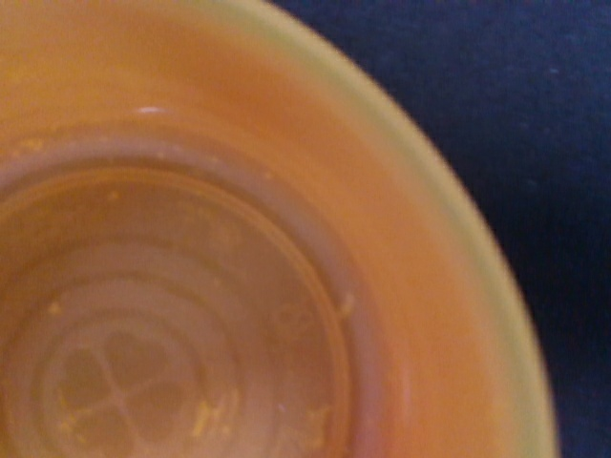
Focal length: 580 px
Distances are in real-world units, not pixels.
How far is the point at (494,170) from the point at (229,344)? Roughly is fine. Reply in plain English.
Roughly 6 cm.
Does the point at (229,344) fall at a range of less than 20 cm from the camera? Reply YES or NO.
YES
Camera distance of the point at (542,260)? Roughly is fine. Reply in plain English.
Looks like 12 cm.
